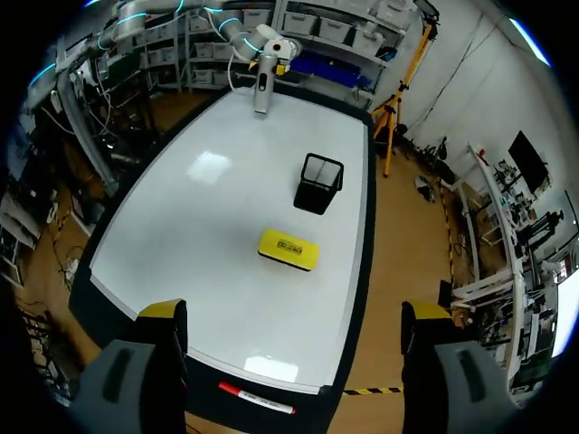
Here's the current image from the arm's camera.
**Could you tell me whether the holder would fit into a gap 1.8 in wide? Answer yes or no.**
no

**Which is more close to camera, the eraser or the probe?**
the eraser

**Okay, and how long is the holder?**
4.7 in

